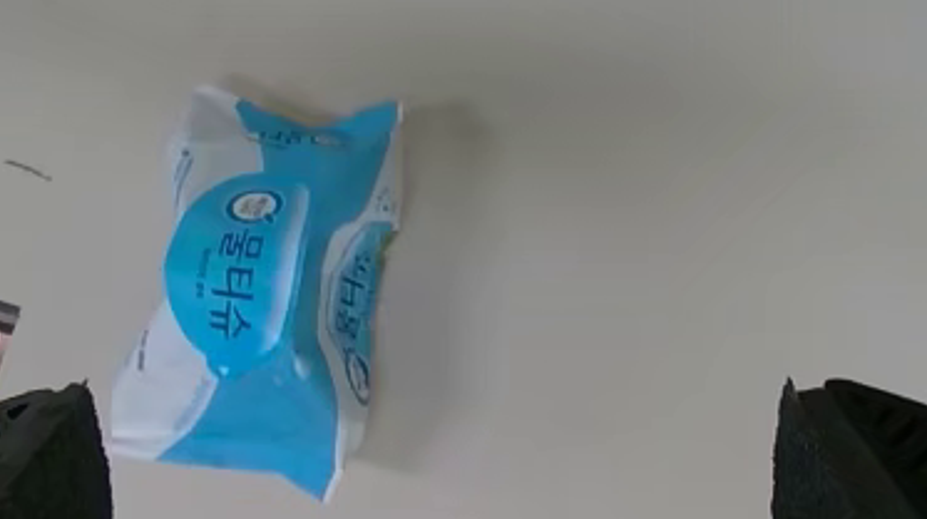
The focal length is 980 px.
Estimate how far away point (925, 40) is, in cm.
39.3
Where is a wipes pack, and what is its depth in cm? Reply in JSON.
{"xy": [247, 376], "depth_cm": 32.5}
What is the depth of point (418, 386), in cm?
37.6
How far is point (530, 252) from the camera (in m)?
0.384
